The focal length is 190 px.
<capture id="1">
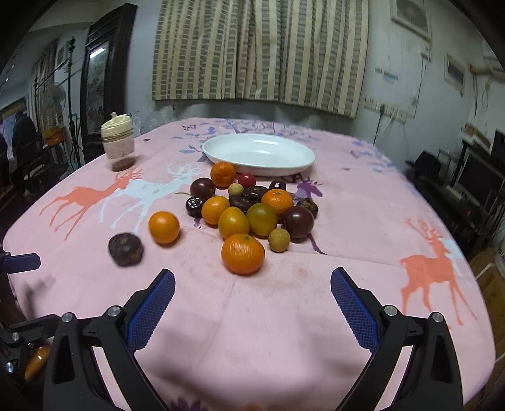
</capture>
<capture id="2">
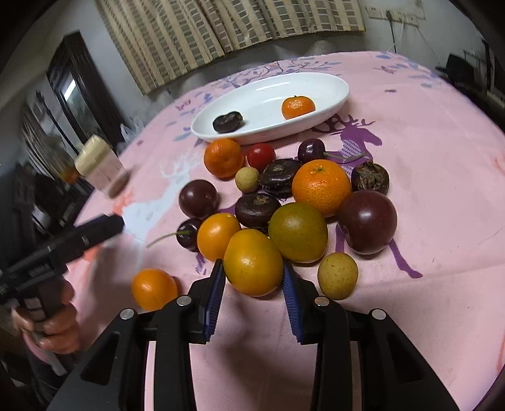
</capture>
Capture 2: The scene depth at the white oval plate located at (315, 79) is 0.28 m.
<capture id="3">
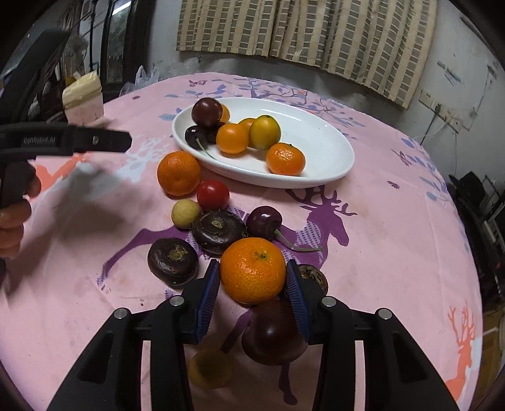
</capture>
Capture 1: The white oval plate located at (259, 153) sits 0.47 m from the camera.
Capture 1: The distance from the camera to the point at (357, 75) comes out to 0.79 m.
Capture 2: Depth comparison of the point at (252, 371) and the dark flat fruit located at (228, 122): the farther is the dark flat fruit located at (228, 122).
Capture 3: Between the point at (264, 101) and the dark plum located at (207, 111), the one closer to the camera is the dark plum located at (207, 111).
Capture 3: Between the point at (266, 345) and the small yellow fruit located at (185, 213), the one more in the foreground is the point at (266, 345).
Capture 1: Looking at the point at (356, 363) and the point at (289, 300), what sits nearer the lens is the point at (356, 363).
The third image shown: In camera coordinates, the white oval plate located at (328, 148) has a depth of 0.27 m.
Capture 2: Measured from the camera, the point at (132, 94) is 1.09 m away.
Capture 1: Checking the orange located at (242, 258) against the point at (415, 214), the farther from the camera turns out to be the point at (415, 214).
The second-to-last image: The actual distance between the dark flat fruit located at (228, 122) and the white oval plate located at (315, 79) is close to 0.19 m.
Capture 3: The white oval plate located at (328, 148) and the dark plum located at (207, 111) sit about 0.19 m from each other.
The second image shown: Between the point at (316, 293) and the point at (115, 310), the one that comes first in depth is the point at (316, 293).
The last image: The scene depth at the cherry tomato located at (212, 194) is 0.16 m.
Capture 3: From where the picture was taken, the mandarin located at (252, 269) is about 0.11 m away.
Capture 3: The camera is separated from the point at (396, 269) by 0.16 m.
